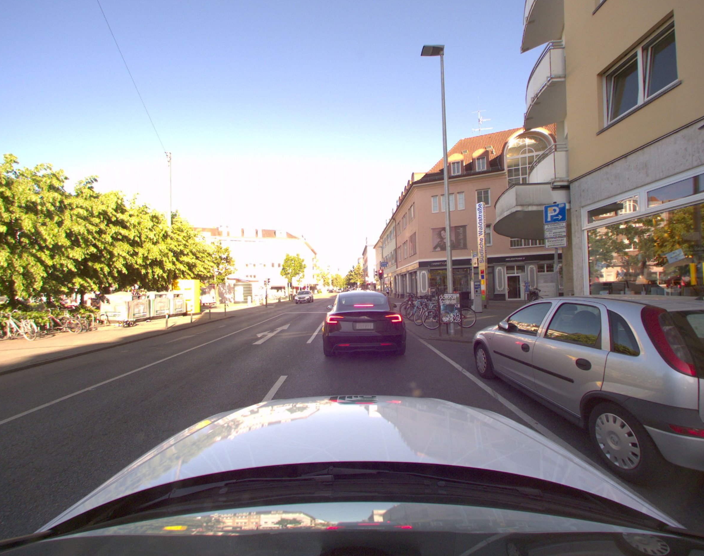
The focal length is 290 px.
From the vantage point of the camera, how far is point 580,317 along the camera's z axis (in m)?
2.90

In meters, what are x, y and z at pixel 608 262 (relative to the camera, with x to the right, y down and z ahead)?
(7.32, -0.41, 8.30)

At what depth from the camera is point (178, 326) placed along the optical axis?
13.8 meters

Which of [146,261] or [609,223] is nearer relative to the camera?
[609,223]

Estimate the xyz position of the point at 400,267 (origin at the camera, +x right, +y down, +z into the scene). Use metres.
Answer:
(6.25, -1.37, 37.26)

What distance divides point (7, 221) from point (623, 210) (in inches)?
778

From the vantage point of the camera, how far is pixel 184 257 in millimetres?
19531

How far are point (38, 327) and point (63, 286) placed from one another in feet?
10.7

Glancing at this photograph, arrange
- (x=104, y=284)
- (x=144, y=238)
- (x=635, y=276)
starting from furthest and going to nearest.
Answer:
(x=144, y=238)
(x=104, y=284)
(x=635, y=276)

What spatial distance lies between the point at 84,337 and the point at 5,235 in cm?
446

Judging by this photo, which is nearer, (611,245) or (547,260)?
(611,245)

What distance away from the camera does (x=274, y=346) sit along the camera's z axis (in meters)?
7.63

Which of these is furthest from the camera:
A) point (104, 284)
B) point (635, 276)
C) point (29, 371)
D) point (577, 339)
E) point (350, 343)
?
point (104, 284)

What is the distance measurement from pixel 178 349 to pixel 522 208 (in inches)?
429

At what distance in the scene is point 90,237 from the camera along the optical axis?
510 inches

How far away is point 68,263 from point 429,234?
24.7 meters

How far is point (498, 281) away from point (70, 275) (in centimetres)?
2805

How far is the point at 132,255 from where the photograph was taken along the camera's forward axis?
15332 mm

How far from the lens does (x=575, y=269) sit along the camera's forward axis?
8.57 metres

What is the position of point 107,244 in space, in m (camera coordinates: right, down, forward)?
(-11.98, -1.59, 14.01)

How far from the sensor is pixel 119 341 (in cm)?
998

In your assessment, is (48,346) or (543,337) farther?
(48,346)

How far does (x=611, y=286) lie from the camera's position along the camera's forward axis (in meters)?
7.81
